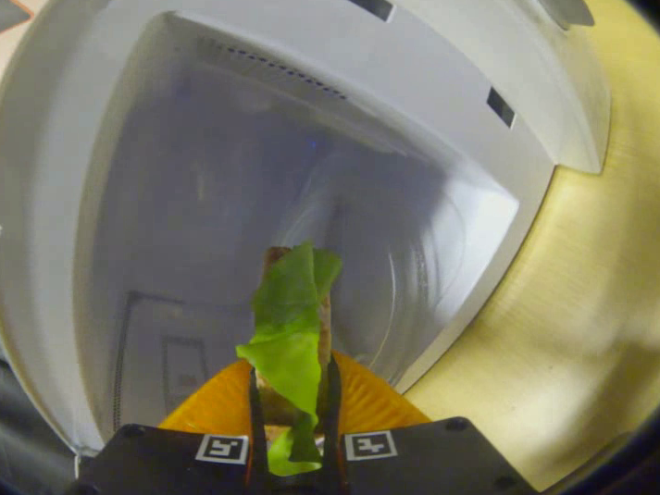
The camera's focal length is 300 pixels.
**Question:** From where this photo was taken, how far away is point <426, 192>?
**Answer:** I'd say 18.4cm.

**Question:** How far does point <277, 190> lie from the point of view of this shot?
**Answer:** Around 29.6cm.

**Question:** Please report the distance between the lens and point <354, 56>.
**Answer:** Approximately 7.1cm.

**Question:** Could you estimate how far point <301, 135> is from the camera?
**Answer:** Close to 26.6cm.

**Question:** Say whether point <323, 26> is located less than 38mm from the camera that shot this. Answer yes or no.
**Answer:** No.

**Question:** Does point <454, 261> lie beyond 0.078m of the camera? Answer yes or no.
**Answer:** Yes.

